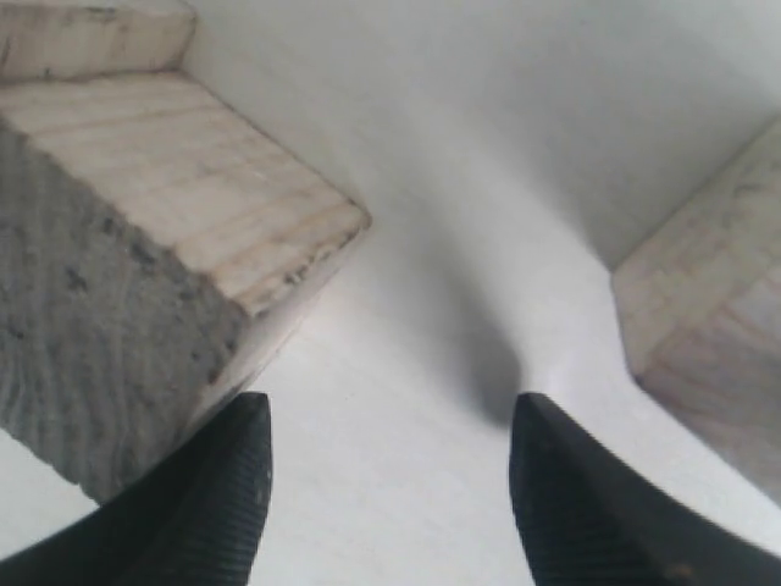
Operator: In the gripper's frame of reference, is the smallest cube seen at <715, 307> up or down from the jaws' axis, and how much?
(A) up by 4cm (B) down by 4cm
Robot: A
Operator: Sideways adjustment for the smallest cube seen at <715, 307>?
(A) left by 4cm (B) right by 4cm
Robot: B
